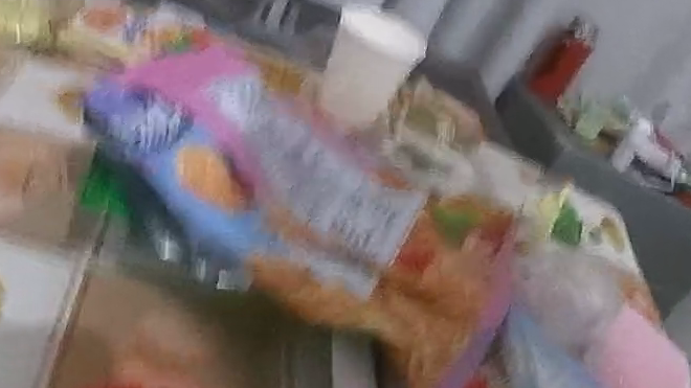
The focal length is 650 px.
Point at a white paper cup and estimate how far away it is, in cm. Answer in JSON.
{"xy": [373, 54], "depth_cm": 46.4}
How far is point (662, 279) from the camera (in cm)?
123.3
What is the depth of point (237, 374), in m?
0.28
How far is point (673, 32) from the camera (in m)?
1.17
